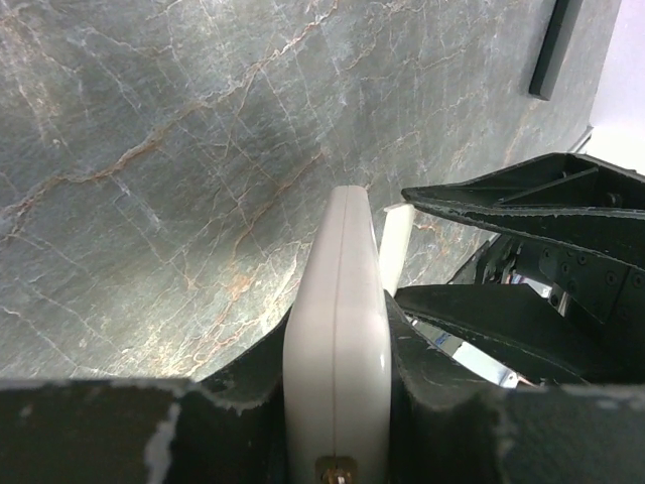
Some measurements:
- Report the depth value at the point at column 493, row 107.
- about 321 mm
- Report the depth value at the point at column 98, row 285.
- about 137 mm
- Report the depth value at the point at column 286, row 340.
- about 79 mm
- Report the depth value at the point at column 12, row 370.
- about 127 mm
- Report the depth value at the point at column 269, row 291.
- about 199 mm
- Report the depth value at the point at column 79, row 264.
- about 130 mm
